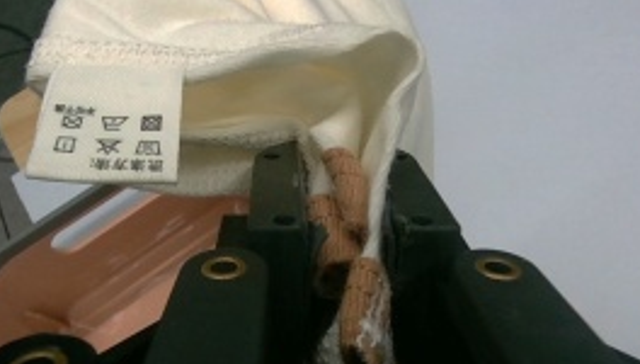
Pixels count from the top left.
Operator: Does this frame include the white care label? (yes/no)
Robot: Yes.
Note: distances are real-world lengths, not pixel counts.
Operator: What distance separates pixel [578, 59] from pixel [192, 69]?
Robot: Roughly 39.3cm.
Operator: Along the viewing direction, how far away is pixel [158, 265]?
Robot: Roughly 35.8cm.
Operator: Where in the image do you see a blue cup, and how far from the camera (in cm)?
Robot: No blue cup visible.
